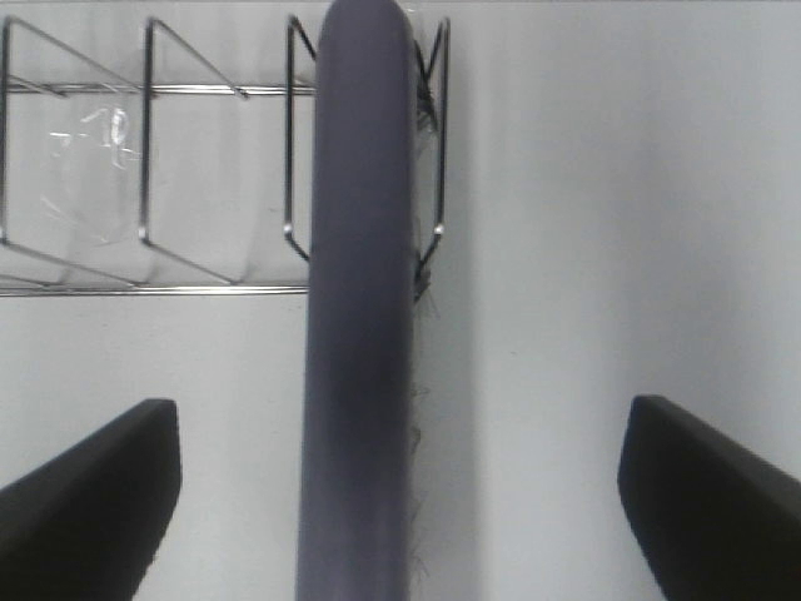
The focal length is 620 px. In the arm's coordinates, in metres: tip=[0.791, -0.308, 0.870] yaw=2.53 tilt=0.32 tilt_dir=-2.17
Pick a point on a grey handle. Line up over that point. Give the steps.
Grey handle: pixel (359, 314)
Going straight down, the gripper lands at: (398, 401)
Gap right in the picture ≈ -0.010 m
Gap up in the picture ≈ 0.021 m
Picture right, in the arm's axes = (cos(yaw), sin(yaw)) = (cos(2.53), sin(2.53)) = (-0.819, 0.574)
Picture up, in the arm's axes = (-sin(yaw), cos(yaw)) = (-0.574, -0.819)
Move = gap right × picture right + gap up × picture up = -0.010 × (-0.819, 0.574) + 0.021 × (-0.574, -0.819) = (-0.004, -0.023) m
Target = tip + move = (0.791, -0.308) + (-0.004, -0.023) = (0.787, -0.331) m
Distance to move = √((-0.004)² + (-0.023)²) = 0.023 m
Lined up before moving (within 0.02 m)? 0.023 ≥ 0.02, so no
